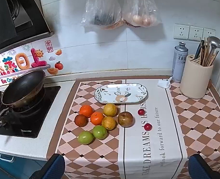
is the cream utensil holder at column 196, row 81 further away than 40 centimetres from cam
Yes.

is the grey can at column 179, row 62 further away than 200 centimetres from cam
No.

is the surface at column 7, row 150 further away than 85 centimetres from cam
No.

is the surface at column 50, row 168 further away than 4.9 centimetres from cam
Yes.

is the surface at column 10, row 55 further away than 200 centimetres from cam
No.

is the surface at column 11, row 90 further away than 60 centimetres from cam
Yes.

